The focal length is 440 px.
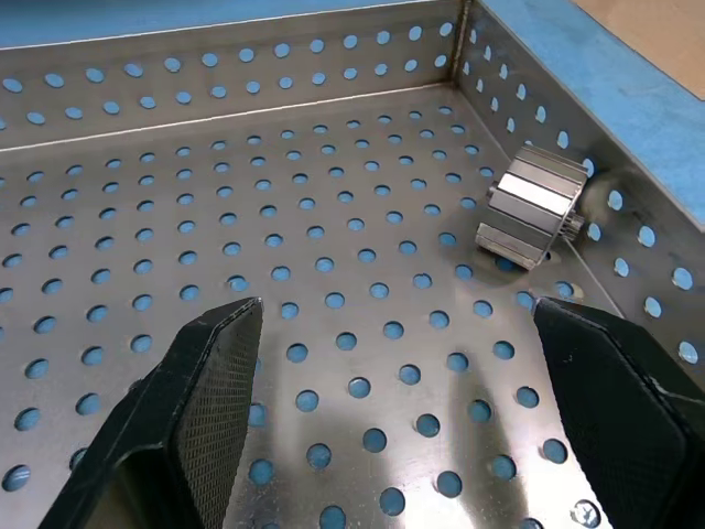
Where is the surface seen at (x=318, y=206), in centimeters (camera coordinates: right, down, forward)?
(-1.1, -2.2, 16.1)

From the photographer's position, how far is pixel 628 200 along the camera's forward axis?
129mm

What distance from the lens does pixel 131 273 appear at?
143 millimetres

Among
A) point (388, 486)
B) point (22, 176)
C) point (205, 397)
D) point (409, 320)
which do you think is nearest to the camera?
point (205, 397)

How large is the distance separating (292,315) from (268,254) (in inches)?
0.99

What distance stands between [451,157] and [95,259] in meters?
0.139

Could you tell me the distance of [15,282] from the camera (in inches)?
5.53

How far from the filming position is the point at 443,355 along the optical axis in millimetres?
127

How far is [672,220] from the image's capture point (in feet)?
0.384

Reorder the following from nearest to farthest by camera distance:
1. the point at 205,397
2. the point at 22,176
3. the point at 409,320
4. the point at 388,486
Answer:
1. the point at 205,397
2. the point at 388,486
3. the point at 409,320
4. the point at 22,176

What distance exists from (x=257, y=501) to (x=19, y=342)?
8.7 centimetres

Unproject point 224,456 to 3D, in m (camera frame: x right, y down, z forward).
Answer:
(-0.021, 0.032, 0.073)

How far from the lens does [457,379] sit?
12.2 cm

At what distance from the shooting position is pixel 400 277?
14.3cm

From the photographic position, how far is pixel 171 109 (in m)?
0.188

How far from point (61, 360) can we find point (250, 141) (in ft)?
0.360

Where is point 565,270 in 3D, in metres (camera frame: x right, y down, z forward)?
(0.073, 0.001, 0.144)

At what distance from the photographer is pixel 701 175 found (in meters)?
0.164

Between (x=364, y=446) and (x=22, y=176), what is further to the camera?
(x=22, y=176)

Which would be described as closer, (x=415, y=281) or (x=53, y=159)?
(x=415, y=281)

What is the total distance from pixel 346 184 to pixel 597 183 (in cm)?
8.6

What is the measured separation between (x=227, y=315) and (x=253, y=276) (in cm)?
6.0
